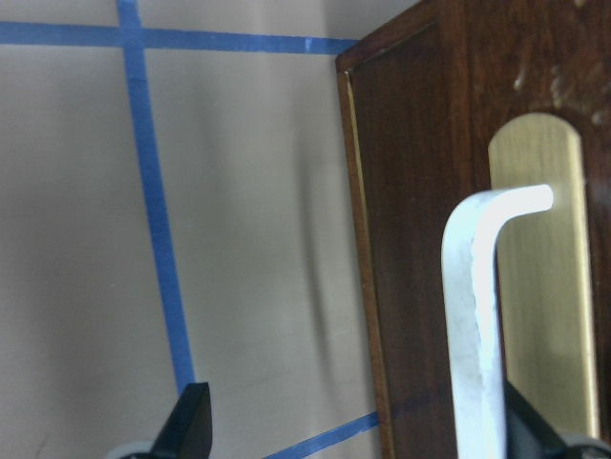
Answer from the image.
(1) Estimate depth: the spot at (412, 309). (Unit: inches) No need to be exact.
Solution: 9 in
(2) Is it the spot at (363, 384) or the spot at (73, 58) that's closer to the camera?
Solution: the spot at (73, 58)
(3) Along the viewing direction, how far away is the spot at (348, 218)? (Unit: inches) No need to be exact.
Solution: 11 in
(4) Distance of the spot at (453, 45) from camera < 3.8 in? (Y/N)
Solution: N
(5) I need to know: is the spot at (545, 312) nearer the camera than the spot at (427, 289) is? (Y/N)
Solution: Y
